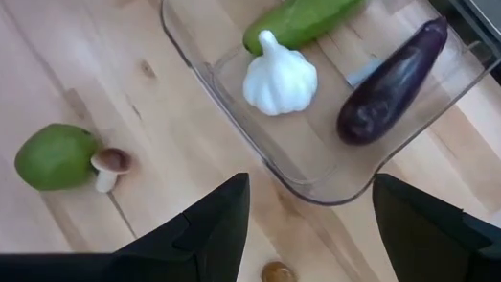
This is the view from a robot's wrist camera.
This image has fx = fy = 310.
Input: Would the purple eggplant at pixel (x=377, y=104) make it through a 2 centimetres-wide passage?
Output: no
